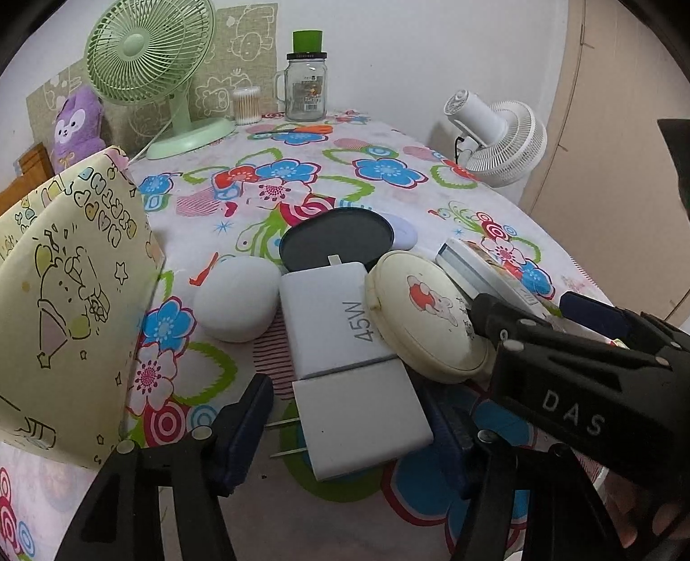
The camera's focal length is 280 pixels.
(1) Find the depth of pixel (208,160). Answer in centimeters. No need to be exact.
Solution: 32cm
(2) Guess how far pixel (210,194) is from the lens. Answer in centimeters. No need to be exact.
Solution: 24cm
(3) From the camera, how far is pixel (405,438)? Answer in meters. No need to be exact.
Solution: 0.08m
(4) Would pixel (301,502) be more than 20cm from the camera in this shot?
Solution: Nope
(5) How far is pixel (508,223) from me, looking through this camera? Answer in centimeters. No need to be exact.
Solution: 24cm
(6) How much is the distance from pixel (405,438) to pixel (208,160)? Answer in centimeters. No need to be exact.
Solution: 38cm
